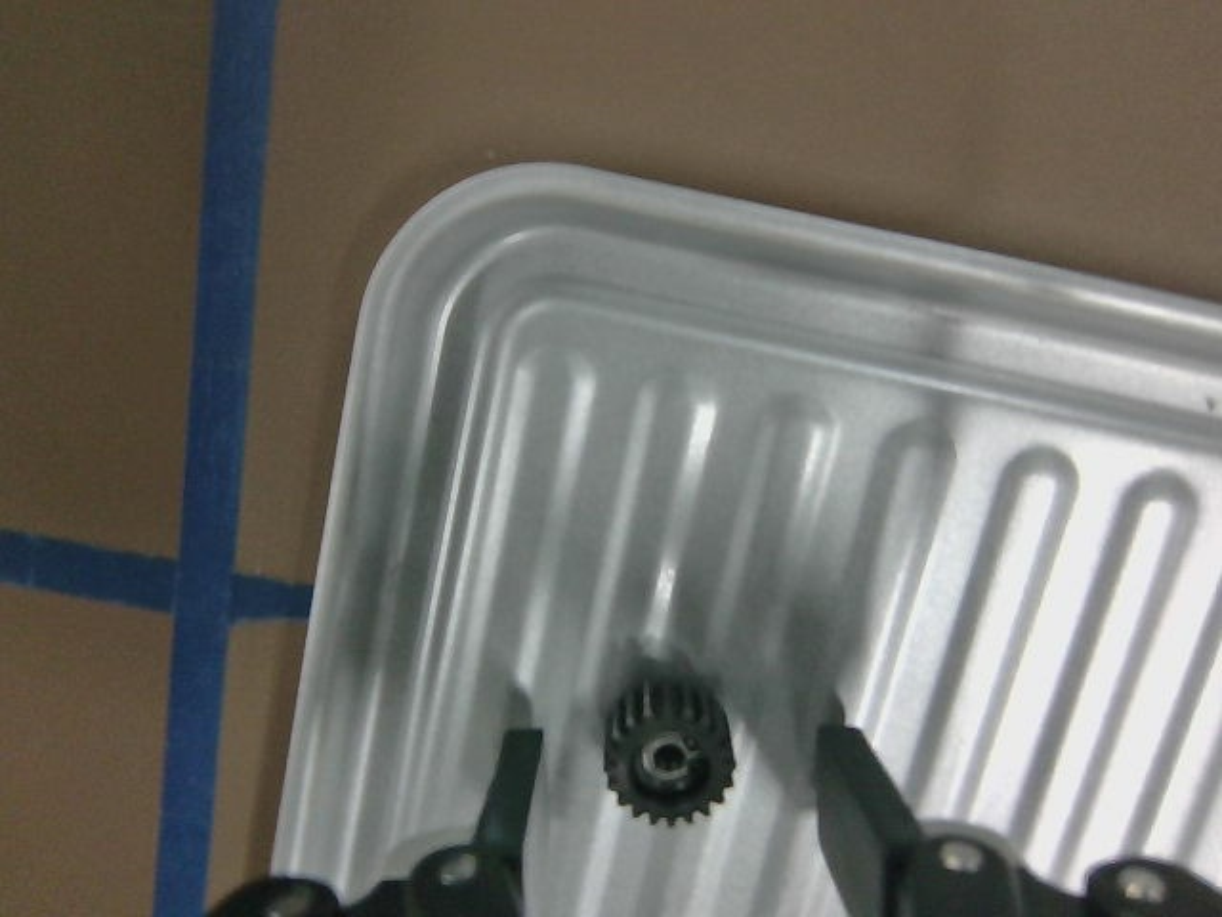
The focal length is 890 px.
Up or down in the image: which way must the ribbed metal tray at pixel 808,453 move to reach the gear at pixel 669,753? down
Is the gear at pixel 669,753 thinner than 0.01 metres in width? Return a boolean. false
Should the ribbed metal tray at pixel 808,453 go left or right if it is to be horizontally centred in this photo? left
